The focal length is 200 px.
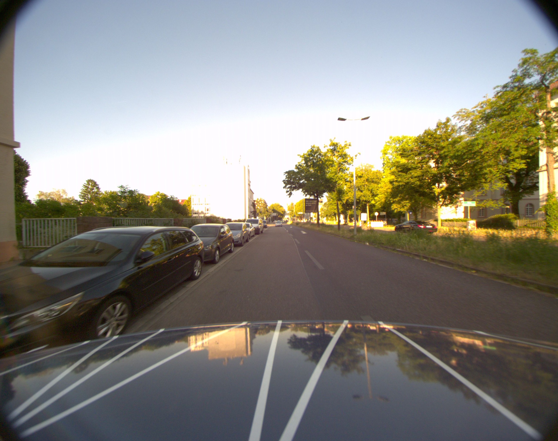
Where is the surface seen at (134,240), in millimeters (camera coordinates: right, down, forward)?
(-2752, 334, 3688)

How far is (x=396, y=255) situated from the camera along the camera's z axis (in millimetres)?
8035

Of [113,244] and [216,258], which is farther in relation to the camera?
[216,258]

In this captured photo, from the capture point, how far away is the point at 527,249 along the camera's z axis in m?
5.11

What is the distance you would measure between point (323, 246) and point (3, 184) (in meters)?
13.5

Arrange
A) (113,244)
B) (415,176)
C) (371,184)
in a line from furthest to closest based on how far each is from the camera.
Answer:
(371,184), (415,176), (113,244)

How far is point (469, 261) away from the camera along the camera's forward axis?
5.77m

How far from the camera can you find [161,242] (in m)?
4.17

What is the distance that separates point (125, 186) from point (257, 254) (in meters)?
26.7

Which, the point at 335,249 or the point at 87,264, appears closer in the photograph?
the point at 87,264

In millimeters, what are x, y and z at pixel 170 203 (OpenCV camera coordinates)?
(-16411, -2895, 29243)

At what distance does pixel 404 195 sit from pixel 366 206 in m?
22.9

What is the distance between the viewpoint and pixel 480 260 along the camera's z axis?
5765 mm

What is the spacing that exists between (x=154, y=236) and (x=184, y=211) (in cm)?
3156

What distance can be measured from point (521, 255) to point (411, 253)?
279 centimetres

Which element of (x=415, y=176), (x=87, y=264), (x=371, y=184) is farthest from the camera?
(x=371, y=184)

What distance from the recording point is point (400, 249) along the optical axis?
843 cm

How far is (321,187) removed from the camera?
66.3 ft

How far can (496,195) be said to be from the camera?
1327 inches

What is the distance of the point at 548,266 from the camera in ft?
12.6

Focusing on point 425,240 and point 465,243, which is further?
point 425,240

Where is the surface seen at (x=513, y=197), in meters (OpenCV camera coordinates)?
(28.91, -3.08, 24.22)

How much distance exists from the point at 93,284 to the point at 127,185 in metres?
30.6
